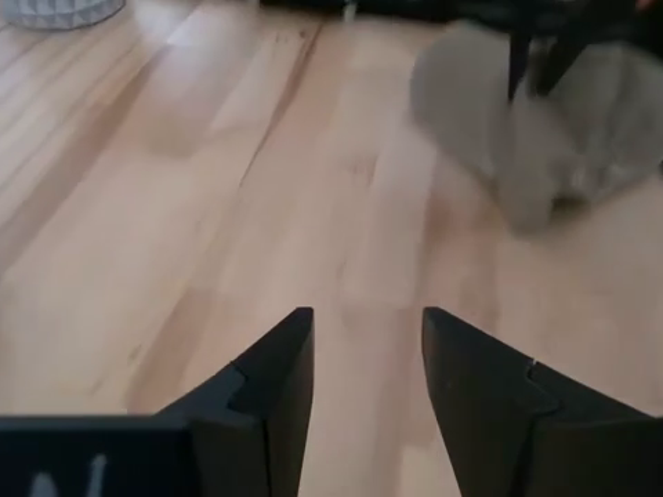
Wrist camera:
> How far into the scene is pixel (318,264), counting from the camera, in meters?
0.285 m.
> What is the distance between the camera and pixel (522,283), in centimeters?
28.4 cm.
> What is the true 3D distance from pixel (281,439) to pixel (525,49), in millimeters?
306 mm.
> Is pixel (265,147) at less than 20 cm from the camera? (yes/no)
No.
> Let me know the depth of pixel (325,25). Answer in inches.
18.7 in.
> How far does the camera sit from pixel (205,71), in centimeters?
41.7 cm.
